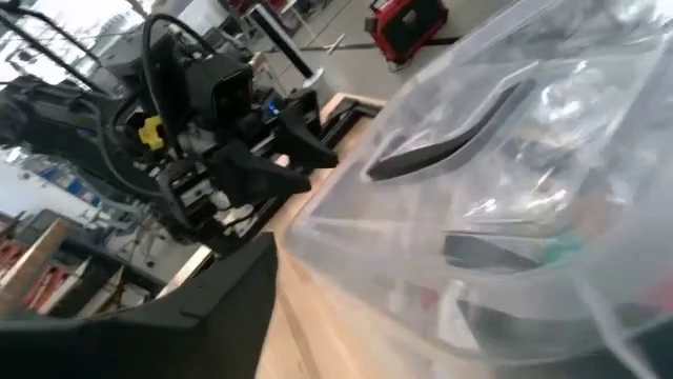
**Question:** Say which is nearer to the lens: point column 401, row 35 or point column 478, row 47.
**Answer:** point column 478, row 47

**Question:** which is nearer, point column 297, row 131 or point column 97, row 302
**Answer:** point column 297, row 131

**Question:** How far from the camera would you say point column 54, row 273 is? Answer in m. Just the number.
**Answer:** 1.61

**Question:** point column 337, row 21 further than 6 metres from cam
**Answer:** no

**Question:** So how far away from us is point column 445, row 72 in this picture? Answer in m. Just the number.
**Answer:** 0.26

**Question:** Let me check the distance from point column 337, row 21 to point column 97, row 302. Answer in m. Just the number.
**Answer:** 3.99

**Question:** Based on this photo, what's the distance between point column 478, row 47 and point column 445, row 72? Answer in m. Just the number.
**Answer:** 0.03

